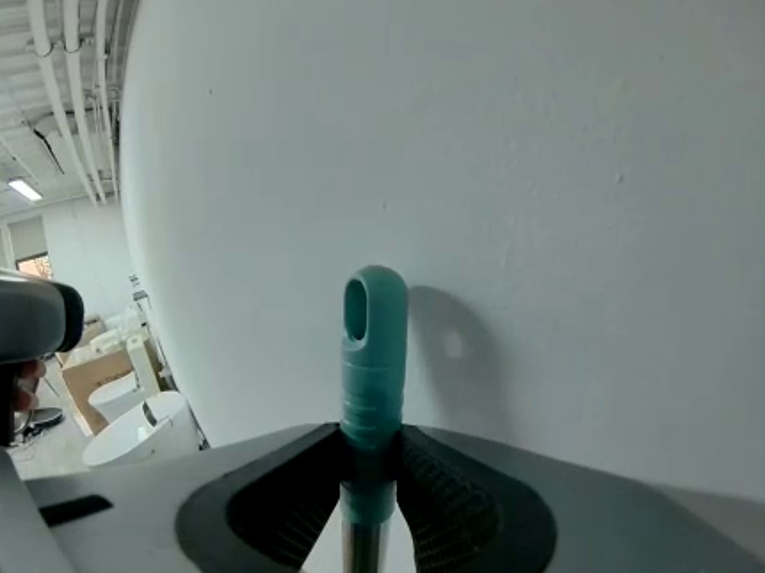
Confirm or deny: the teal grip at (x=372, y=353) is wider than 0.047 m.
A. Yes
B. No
B. No
